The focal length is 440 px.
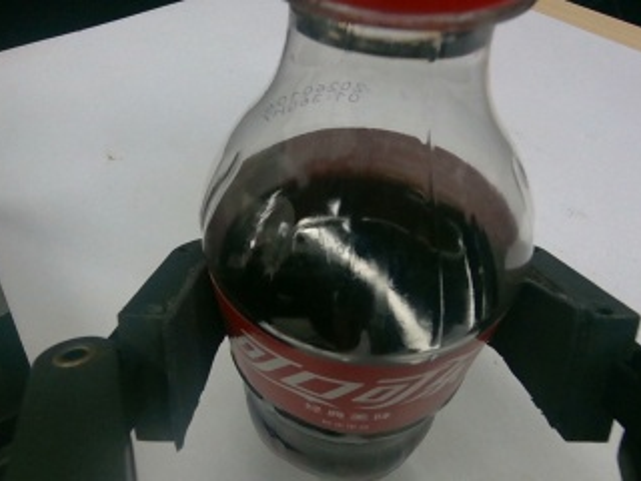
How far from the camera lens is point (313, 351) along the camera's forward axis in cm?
7.0

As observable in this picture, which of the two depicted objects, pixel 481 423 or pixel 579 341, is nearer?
pixel 579 341

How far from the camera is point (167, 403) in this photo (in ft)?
0.233

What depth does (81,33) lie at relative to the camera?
39.3cm

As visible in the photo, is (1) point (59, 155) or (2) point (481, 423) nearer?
(2) point (481, 423)

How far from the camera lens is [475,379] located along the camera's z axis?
19.0 centimetres

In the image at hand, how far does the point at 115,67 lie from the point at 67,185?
14.2 centimetres

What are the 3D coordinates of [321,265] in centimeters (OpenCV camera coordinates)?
(0.0, 0.4, 6.9)

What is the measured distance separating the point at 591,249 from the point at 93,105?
343 mm

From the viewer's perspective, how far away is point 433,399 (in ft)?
0.276

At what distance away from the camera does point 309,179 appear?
70mm

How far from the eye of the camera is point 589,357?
7.2cm

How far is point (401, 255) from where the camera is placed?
0.068 metres

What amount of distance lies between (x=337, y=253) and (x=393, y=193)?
13mm

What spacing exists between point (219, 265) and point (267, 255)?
11 mm

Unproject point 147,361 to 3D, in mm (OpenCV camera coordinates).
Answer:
(-28, 19, 69)

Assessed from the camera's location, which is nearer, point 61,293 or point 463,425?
point 463,425
